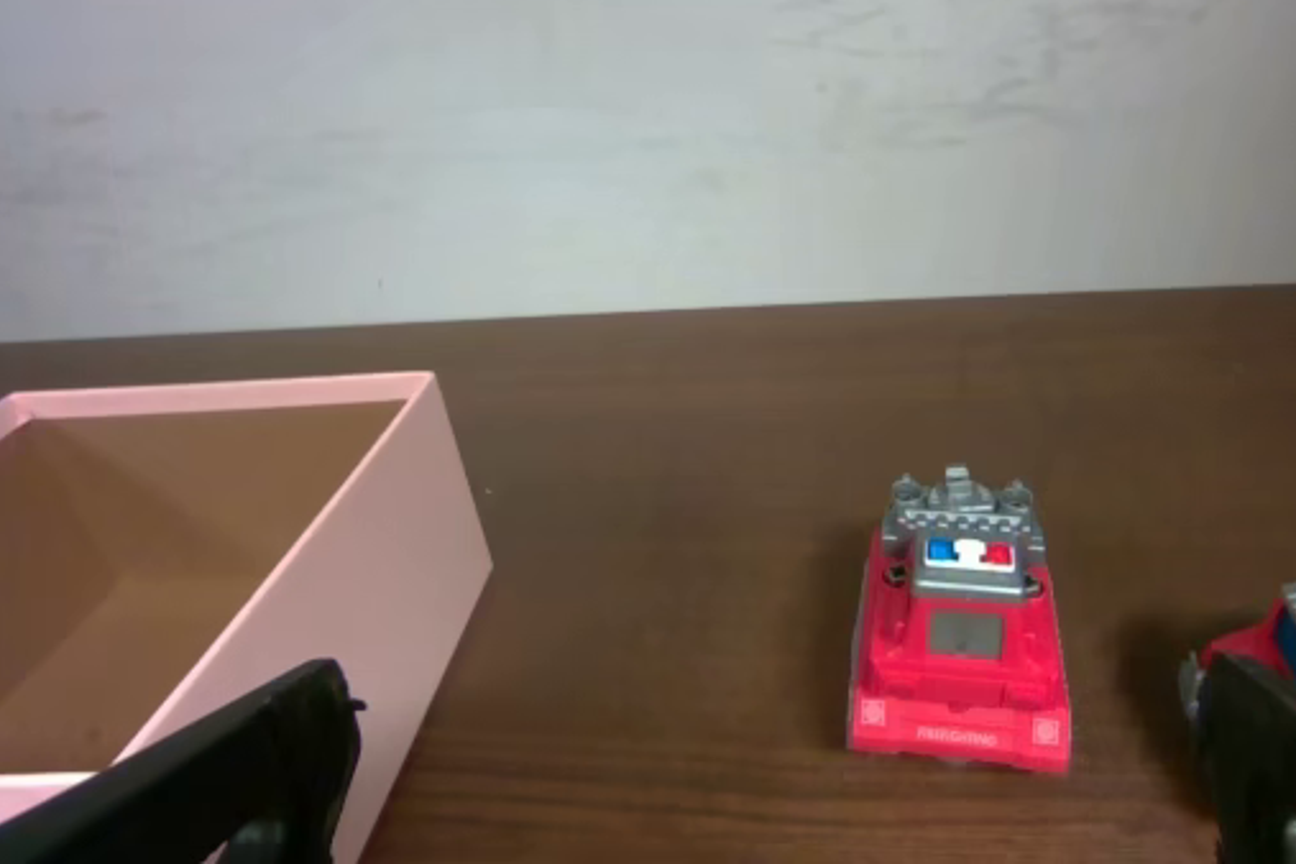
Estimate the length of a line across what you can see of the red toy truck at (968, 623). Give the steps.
True span ≈ 9.5 cm
Edge pixels: (957, 758), (980, 483)
Span in the image = sqrt((980 - 957)^2 + (758 - 483)^2) = 276 px
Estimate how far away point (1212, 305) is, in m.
0.57
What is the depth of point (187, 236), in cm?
63.3
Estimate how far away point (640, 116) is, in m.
0.57
